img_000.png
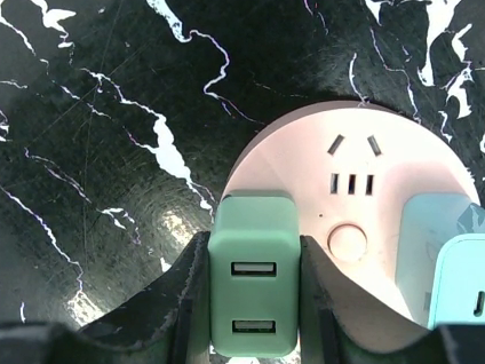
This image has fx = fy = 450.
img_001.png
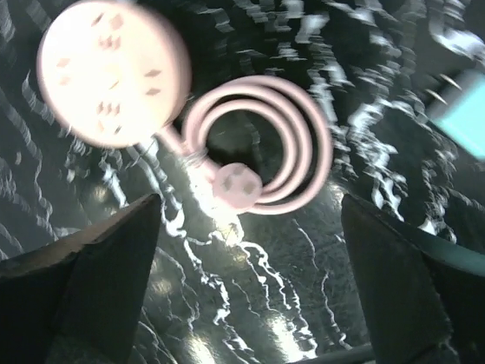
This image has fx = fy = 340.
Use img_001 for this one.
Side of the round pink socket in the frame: left.
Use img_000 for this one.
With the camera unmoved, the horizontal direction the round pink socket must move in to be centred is left.
